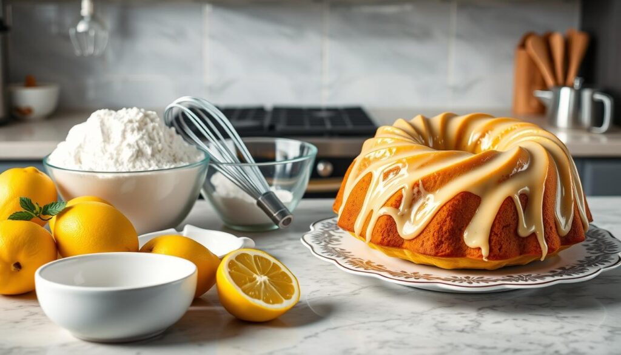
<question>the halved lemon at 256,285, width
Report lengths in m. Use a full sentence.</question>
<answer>To fit around the halved lemon at 256,285, the fingers should spread 0.076 m.</answer>
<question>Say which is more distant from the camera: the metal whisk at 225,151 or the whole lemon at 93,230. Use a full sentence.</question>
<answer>Of the pair the metal whisk at 225,151 and the whole lemon at 93,230, the one farther out is the metal whisk.</answer>
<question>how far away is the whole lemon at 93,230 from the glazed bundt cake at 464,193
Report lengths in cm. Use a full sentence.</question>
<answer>Measured in 3D, the distance from the glazed bundt cake at 464,193 to the whole lemon at 93,230 is 35.1 cm.</answer>
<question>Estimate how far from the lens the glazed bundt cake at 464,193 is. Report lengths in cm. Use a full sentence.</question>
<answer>Relative to the camera, the glazed bundt cake at 464,193 sits at a depth of 104.6 cm.</answer>
